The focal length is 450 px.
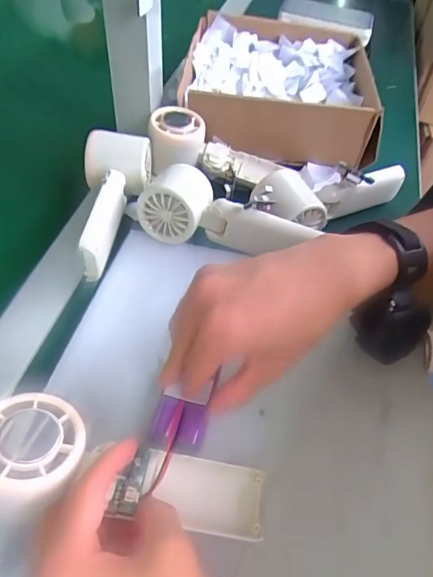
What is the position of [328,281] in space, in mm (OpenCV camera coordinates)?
(66, -3, 263)

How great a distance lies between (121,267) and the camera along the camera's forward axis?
391mm

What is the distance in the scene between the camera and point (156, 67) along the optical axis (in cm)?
44.7

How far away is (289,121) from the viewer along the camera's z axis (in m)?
0.480

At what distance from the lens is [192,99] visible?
46.5cm

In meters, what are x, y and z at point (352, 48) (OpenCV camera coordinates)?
(0.178, -0.310, 0.594)

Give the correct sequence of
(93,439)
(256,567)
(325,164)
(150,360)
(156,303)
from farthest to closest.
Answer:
(325,164), (156,303), (150,360), (93,439), (256,567)

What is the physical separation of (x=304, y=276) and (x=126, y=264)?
0.613ft

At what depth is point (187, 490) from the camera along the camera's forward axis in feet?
0.866

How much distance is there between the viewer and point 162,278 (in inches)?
15.36

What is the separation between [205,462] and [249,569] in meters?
0.064

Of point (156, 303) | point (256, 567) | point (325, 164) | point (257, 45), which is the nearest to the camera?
point (256, 567)

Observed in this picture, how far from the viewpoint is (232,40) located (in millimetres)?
588

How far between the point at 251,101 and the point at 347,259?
258mm

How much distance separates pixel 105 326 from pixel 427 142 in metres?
0.661

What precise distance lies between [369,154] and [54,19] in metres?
0.673

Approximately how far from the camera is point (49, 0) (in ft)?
2.782

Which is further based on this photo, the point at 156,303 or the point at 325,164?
the point at 325,164

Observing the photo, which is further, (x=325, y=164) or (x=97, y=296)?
(x=325, y=164)

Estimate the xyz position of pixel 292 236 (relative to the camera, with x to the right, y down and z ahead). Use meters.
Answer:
(0.068, -0.045, 0.395)

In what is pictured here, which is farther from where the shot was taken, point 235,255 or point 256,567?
point 235,255

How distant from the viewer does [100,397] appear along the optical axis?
308mm
